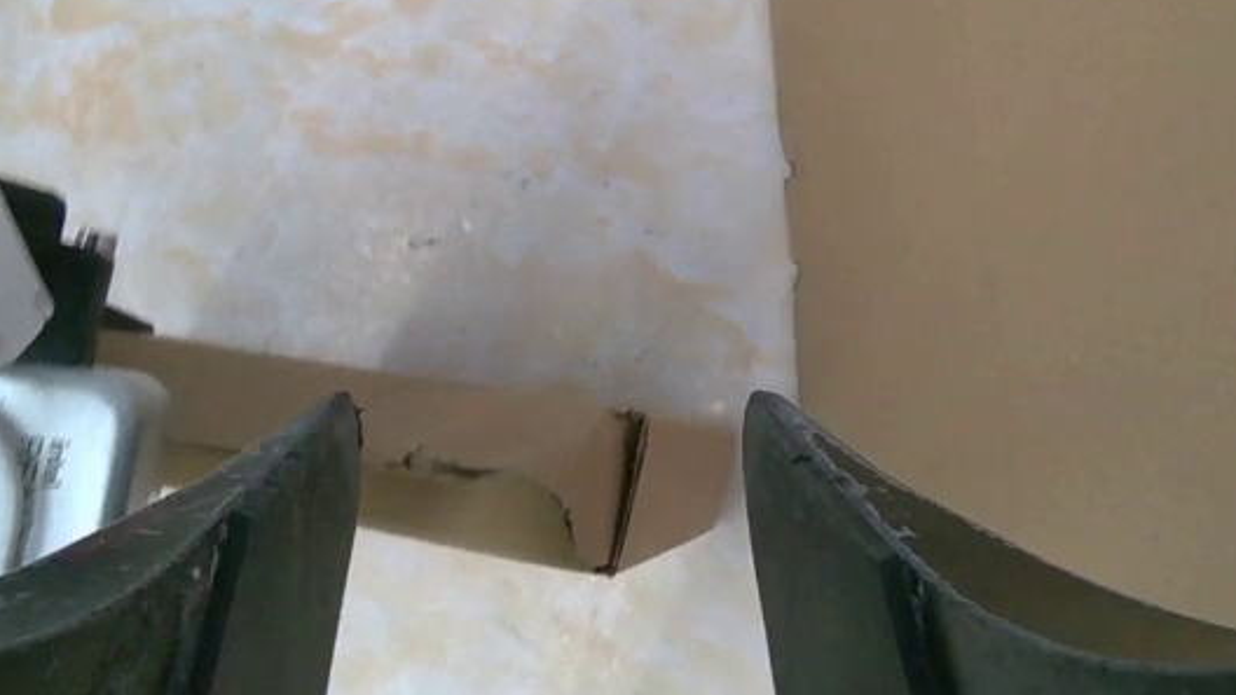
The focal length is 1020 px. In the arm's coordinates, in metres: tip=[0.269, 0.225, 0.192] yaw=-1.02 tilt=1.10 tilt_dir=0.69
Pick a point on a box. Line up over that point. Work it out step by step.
Box: pixel (539, 476)
Spot straight below the gripper: (620, 430)
Error right in the picture ≈ -0.010 m
Error up in the picture ≈ -0.009 m
Picture right, in the arm's axes = (cos(yaw), sin(yaw)) = (cos(-1.02), sin(-1.02)) = (0.523, -0.852)
Picture up, in the arm's axes = (-sin(yaw), cos(yaw)) = (0.852, 0.523)
Move = error right × picture right + error up × picture up = -0.010 × (0.523, -0.852) + (-0.009) × (0.852, 0.523) = (-0.013, 0.004) m
Target = tip + move = (0.269, 0.225) + (-0.013, 0.004) = (0.256, 0.229) m
Length of the move = √((-0.013)² + 0.004²) = 0.014 m
Lined up before moving (within 0.02 m)? 0.014 < 0.02, so yes
